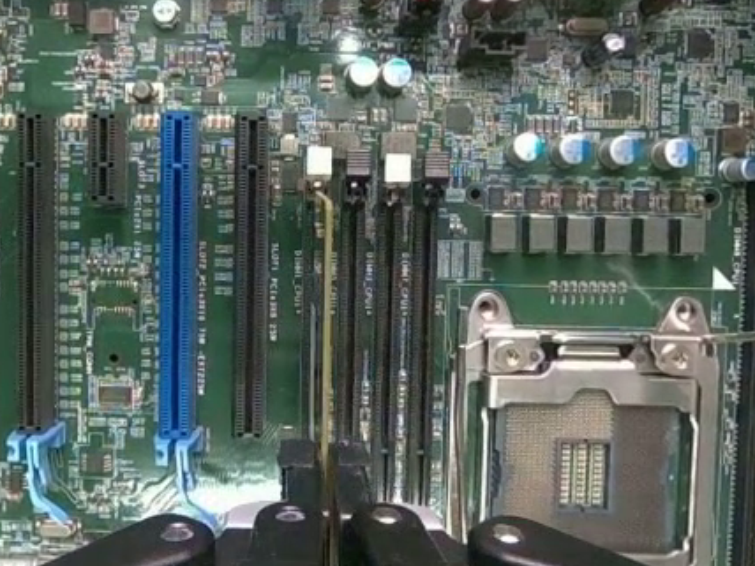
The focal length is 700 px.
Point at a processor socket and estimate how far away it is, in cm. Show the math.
Location: (584, 452)
Edges: (473, 437), (719, 441)
Apparent span = √((719 - 473)² + (441 - 437)²) = 246 px
Real span ≈ 7.1 cm
Depth = focal length × real span / apparent span = 700 × 7.1 / 246 = 20.2 cm
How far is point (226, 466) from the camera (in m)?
0.20
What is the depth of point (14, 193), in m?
0.20
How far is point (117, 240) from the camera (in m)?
0.20
